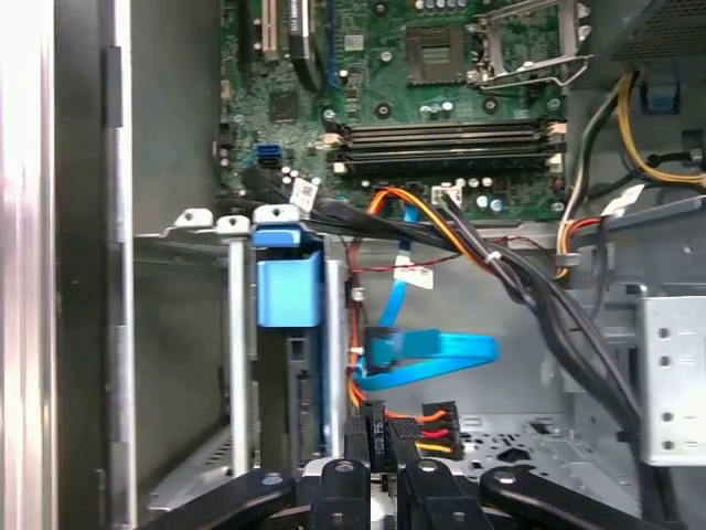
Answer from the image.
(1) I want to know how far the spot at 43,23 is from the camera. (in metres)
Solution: about 0.171m
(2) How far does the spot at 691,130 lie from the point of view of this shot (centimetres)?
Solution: about 30.1cm
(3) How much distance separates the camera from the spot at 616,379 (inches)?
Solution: about 7.6in
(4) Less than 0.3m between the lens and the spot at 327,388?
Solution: yes
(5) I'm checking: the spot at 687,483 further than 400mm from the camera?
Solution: no
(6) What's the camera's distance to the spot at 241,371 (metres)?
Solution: about 0.175m
